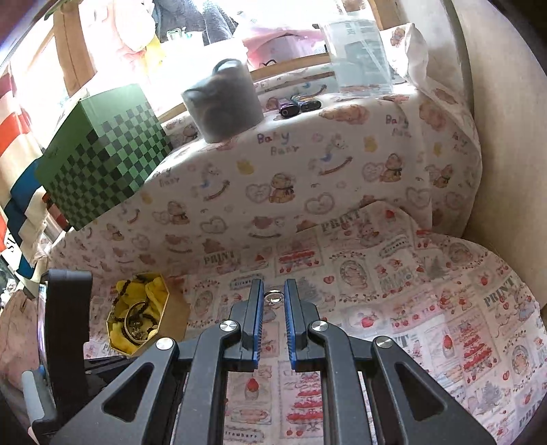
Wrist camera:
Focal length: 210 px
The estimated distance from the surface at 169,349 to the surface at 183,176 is 19 centimeters.
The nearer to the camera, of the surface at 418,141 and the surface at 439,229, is the surface at 418,141.
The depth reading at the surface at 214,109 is 18 centimeters.
